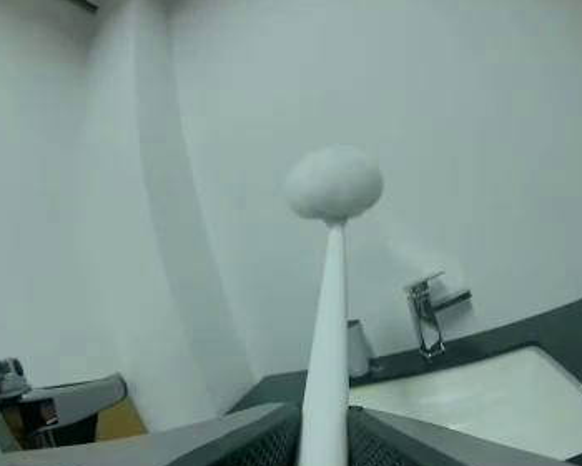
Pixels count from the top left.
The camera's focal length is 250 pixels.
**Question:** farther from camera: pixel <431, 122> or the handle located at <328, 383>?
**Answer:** Pixel <431, 122>.

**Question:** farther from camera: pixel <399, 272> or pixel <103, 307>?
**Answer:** Pixel <103, 307>.

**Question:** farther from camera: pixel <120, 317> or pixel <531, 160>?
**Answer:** Pixel <120, 317>.

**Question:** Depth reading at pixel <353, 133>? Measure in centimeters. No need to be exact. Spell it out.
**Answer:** Sixty-nine centimetres.

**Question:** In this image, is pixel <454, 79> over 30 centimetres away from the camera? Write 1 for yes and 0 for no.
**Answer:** 1

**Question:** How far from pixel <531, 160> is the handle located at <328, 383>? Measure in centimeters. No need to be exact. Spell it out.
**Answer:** Eighty centimetres.

